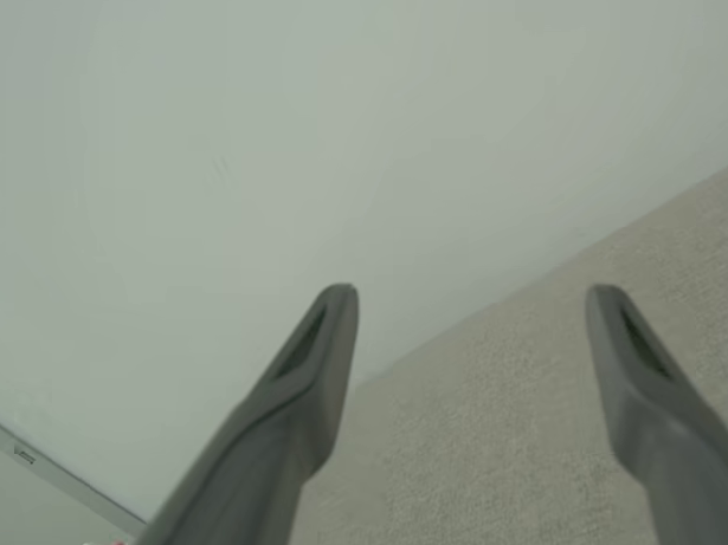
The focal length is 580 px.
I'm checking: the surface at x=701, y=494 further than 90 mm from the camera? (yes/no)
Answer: No.
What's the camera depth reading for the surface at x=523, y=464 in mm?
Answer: About 303 mm.
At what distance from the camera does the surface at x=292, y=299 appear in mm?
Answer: About 768 mm.
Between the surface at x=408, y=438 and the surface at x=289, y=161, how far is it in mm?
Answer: About 365 mm.
